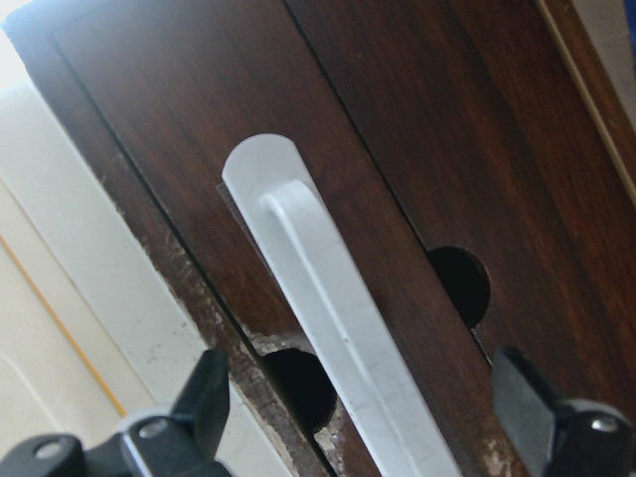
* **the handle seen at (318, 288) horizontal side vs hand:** left
